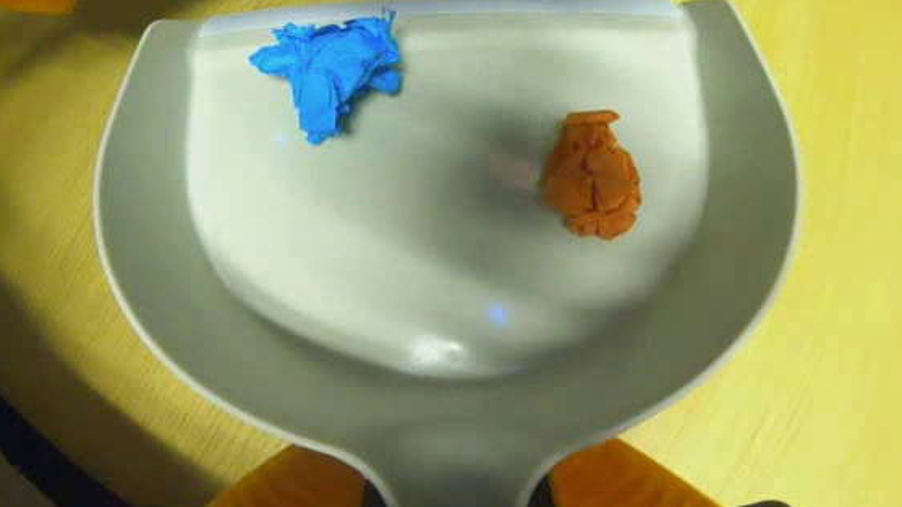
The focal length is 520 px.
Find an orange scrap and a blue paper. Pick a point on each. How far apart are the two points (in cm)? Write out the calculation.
Orange scrap: pixel (590, 172), depth ≈ 16.3 cm
Blue paper: pixel (339, 59), depth ≈ 16.7 cm
Difference across the image ≈ 9.2 cm
Depth difference = 16.7 - 16.3 = 0.4 cm
Distance = sqrt(difference across the image^2 + depth difference^2) = sqrt(9.2^2 + 0.4^2) = 9.2 cm
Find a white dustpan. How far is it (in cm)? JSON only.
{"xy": [360, 285], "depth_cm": 16.2}
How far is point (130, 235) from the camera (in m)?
0.136
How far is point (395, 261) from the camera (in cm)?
16.4
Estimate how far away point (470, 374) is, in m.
0.147
